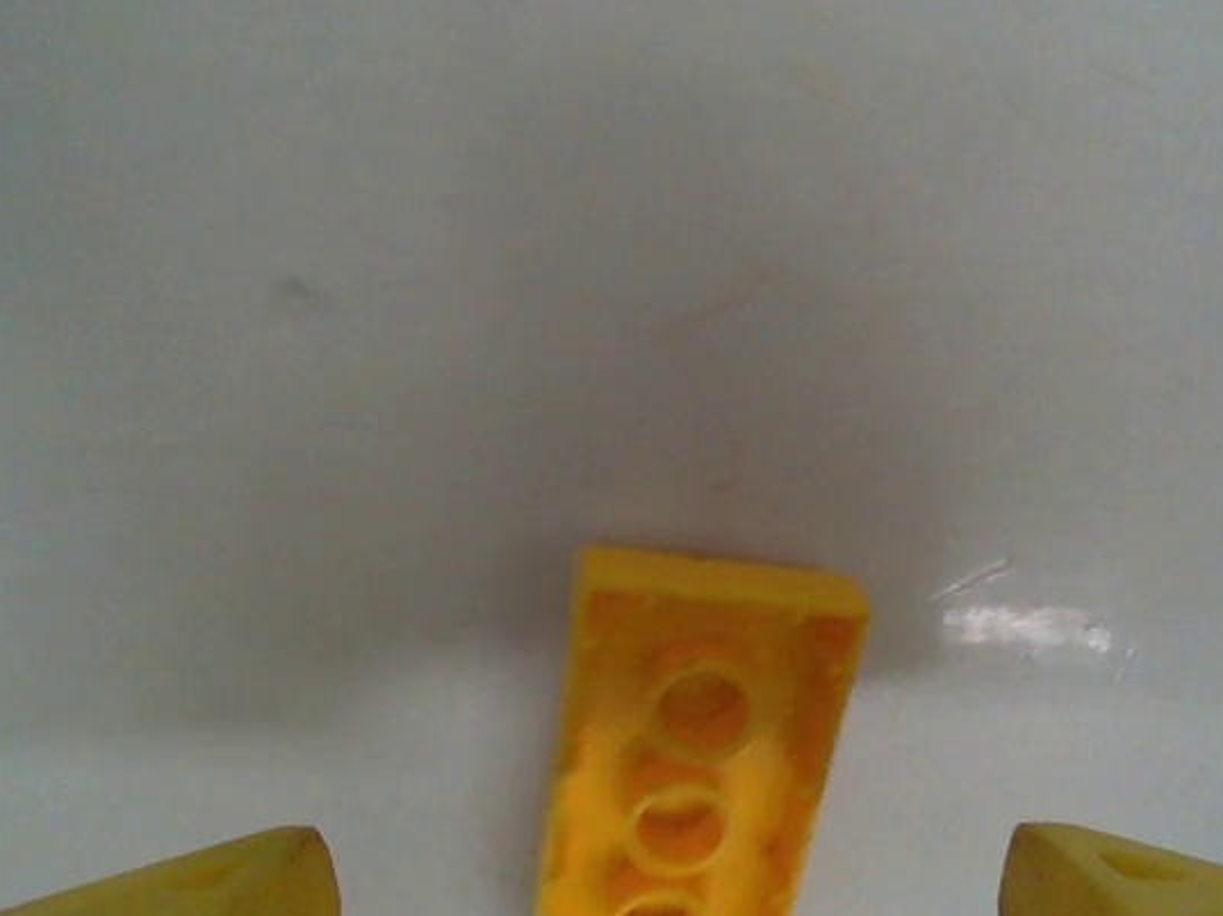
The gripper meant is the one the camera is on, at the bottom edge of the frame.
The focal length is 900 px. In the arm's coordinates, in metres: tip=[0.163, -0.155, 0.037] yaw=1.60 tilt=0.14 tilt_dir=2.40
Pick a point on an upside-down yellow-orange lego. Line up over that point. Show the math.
Upside-down yellow-orange lego: at (698, 828)
Spot straight below the gripper: (658, 812)
Gap right in the picture ≈ 0.005 m
Gap up in the picture ≈ -0.005 m
Picture right, in the arm's axes = (cos(yaw), sin(yaw)) = (cos(1.60), sin(1.60)) = (-0.029, 1.000)
Picture up, in the arm's axes = (-sin(yaw), cos(yaw)) = (-1.000, -0.029)
Move = gap right * picture right + gap up * picture up = 0.005 * (-0.029, 1.000) + (-0.005) * (-1.000, -0.029) = (0.005, 0.005) m
Goal = tip + move = (0.163, -0.155) + (0.005, 0.005) = (0.168, -0.150) m
Distance to move = sqrt(0.005^2 + 0.005^2) = 0.007 m
Already lined up (within 0.02 m)? 0.007 < 0.02, so yes
